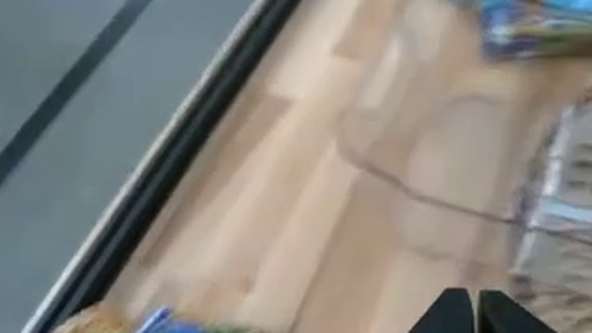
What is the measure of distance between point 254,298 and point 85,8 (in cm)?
183.4

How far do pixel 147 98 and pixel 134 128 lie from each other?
0.101 metres

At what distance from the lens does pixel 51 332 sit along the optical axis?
42.3 centimetres

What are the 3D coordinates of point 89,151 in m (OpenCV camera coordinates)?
(-0.522, -0.035, 1.715)

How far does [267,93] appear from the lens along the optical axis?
0.520 metres

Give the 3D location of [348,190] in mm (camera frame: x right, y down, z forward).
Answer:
(40, 18, 447)

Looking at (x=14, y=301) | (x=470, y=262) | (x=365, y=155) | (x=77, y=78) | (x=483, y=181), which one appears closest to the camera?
(x=470, y=262)

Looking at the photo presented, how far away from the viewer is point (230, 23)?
1.858 m

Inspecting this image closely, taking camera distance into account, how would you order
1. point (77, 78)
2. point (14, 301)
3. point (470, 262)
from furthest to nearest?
point (77, 78) > point (14, 301) > point (470, 262)

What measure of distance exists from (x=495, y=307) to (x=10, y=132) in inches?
75.19

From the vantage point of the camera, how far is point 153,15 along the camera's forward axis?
1959mm

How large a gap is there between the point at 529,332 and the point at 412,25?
0.474 m

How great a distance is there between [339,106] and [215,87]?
0.342ft

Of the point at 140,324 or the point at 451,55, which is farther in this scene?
the point at 451,55

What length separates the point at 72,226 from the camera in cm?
158.8

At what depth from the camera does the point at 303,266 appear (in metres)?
0.421

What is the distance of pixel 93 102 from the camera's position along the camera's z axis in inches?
71.53

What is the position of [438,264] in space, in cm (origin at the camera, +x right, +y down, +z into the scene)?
(9.5, 6.5, 39.5)

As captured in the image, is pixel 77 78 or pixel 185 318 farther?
pixel 77 78

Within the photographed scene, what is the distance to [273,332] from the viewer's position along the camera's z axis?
1.310ft

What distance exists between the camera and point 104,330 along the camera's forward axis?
1.344 ft

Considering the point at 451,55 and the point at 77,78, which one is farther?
the point at 77,78

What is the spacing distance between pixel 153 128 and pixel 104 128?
0.140 meters
